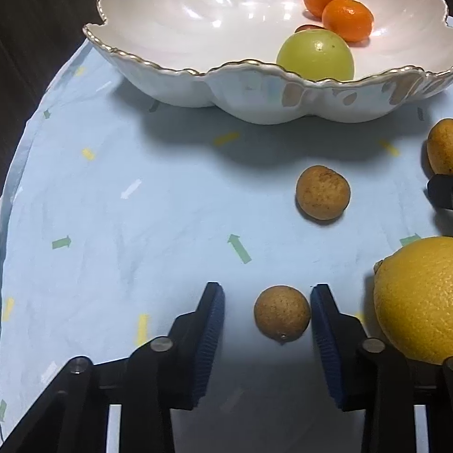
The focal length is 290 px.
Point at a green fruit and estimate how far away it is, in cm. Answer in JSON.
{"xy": [313, 53], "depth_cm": 13.7}
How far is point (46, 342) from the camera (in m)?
0.105
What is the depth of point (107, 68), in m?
0.195
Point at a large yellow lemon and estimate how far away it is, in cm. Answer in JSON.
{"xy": [443, 300], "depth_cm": 7.9}
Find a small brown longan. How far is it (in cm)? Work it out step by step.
Position in the image: (323, 193)
Opposite edges: (298, 179), (345, 207)
Span in the image = sqrt((345 - 298)^2 + (207 - 179)^2) = 55 px
True span ≈ 2.6 cm
Depth = focal length * true span / span in the image = 290 * 2.6 / 55 = 13.7 cm
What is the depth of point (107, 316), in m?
0.115
